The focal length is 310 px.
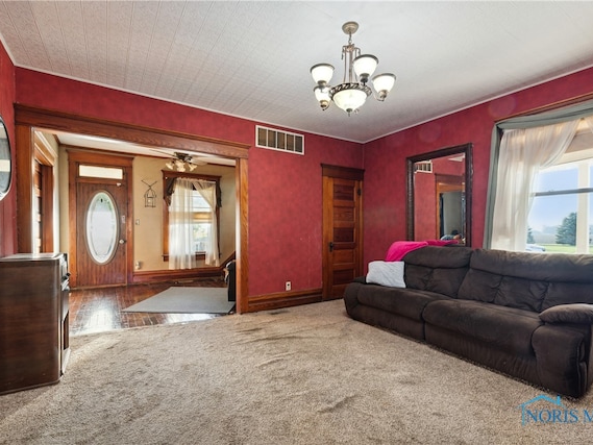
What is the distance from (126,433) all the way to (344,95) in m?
2.67

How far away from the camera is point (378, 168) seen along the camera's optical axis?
5.45m

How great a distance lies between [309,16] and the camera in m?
2.30

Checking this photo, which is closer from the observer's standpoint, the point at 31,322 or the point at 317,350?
the point at 31,322

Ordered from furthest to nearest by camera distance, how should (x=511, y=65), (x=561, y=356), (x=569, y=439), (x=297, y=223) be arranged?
1. (x=297, y=223)
2. (x=511, y=65)
3. (x=561, y=356)
4. (x=569, y=439)

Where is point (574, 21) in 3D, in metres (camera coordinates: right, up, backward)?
(2.16, 1.56, -2.36)

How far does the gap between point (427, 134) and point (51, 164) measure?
6.37m

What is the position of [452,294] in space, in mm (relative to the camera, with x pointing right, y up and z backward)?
(1794, -824, -3496)

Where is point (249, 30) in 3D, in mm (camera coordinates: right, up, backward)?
(-378, 1552, -2482)

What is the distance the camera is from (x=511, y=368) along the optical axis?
2.47 m

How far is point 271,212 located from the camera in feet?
15.6

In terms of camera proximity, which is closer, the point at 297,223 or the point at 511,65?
the point at 511,65

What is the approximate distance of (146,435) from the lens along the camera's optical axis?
71.2 inches

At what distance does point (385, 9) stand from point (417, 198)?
3.15 meters

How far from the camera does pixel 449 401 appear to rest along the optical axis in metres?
2.13

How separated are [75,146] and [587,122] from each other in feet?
25.9

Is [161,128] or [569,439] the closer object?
[569,439]

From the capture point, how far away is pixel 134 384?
7.93 feet

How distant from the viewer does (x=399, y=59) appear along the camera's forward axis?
9.56ft

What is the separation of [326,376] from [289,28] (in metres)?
2.83

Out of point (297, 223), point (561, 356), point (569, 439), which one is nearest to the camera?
point (569, 439)

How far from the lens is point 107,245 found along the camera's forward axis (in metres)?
6.41

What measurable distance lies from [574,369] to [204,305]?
4412mm
